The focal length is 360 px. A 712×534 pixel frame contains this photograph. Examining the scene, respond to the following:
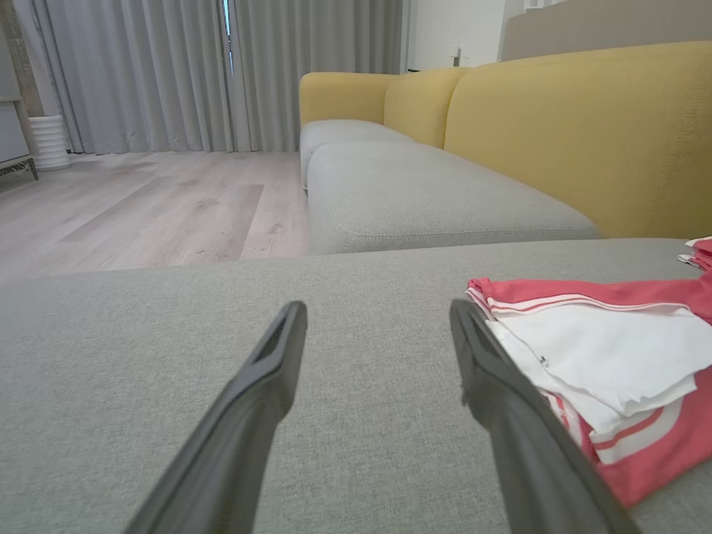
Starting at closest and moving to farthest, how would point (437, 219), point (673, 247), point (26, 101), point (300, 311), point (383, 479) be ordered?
point (300, 311)
point (383, 479)
point (673, 247)
point (437, 219)
point (26, 101)

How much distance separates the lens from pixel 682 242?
50.1cm

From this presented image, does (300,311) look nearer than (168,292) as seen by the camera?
Yes

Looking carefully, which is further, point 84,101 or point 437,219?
point 84,101

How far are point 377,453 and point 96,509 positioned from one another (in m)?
0.134

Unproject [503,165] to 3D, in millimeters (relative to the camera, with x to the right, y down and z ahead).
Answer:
(464, -319, 1126)

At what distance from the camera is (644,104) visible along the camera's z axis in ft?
2.105

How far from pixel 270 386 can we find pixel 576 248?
491mm

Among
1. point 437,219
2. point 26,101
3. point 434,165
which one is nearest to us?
point 437,219

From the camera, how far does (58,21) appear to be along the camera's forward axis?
2.902 m

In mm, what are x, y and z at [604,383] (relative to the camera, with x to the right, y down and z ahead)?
(151, 70, 206)

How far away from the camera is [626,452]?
169 millimetres

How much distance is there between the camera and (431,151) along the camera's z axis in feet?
4.221

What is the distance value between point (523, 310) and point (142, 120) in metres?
3.845

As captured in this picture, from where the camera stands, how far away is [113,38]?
3006mm

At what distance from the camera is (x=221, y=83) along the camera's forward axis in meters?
3.246

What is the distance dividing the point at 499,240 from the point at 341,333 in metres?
0.473

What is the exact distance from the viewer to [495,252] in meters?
0.433

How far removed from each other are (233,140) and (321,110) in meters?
1.203

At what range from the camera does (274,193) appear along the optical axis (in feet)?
7.015

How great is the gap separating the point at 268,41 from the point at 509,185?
307.9cm

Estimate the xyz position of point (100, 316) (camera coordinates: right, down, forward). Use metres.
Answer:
(-0.215, 0.042, 0.310)

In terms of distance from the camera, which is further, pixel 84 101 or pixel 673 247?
pixel 84 101
